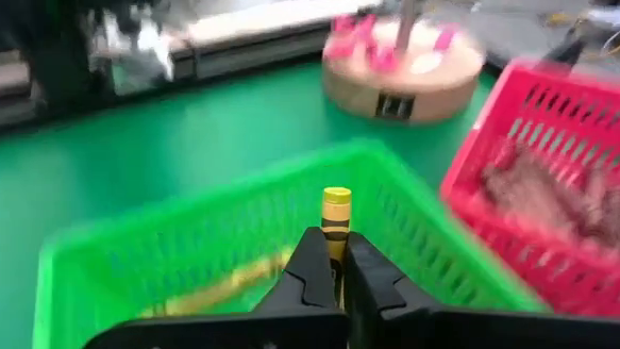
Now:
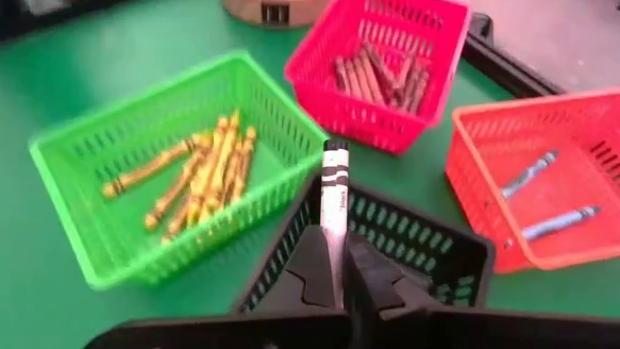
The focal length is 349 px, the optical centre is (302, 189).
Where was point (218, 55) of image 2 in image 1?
[321, 148]
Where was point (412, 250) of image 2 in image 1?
out of view
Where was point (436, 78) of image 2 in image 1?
out of view
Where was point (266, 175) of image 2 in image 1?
hidden
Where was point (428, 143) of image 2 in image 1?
out of view
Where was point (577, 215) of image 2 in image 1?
out of view
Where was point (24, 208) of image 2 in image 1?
[23, 330]
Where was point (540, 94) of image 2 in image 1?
out of view
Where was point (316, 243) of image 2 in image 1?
on the gripper
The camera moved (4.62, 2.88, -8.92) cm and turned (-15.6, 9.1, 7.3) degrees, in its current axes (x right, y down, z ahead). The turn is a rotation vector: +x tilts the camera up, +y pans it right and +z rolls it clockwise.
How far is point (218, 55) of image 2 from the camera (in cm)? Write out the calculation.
Same point in image 1: (321, 148)
Lens distortion: small
Without the rotation = (321, 148) rotated by (15.6, -9.1, -7.3) degrees = (252, 47)
Disparity in x = 252 - 218 = 34 px
Pixels from centre = 252 - 302 = -50 px
Depth = (focal length × move right - pixels from centre × move ahead) / disparity = (349 × 4.62 - (-50) × (-8.92)) / 34 = (1612.38 - 446) / 34 = 1166.38 / 34 = 34.3 cm
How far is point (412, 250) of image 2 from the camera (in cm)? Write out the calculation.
Same point in image 1: out of view, so can't triangulate
Depth ≈ 22.3 cm
